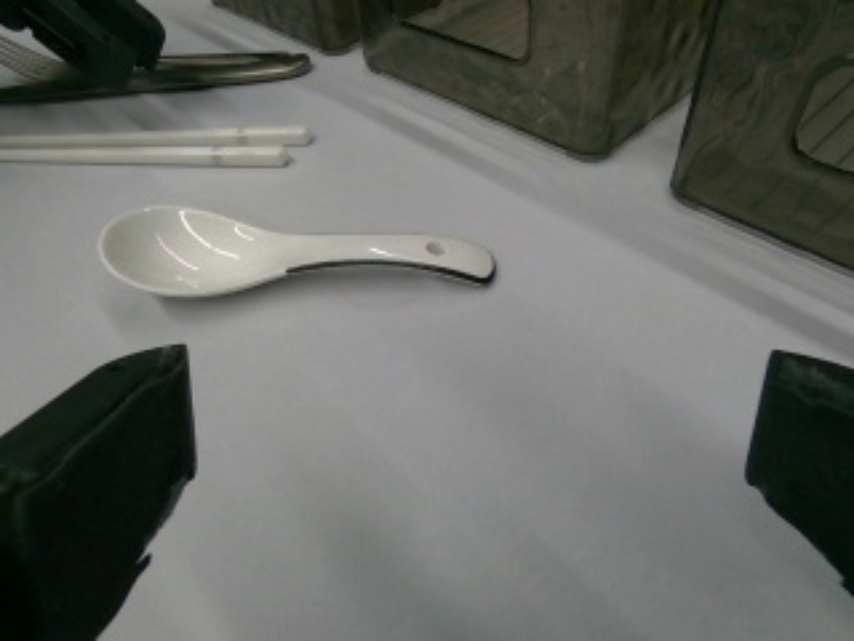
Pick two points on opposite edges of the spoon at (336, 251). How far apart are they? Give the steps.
Real size ≈ 13.1 cm
Opposite edges: (100, 251), (487, 251)
Apparent size = 487 - 100 = 387 px
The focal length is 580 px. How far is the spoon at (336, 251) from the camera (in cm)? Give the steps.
Distance = focal length · real size / apparent size = 580 · 13.1 / 387 = 19.6 cm
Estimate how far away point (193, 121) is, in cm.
29.5
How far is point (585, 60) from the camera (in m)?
0.206
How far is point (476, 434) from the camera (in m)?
0.156
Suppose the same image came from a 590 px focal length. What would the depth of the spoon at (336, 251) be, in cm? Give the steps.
Distance = focal length · real size / apparent size = 590 · 13.1 / 387 = 20.0 cm
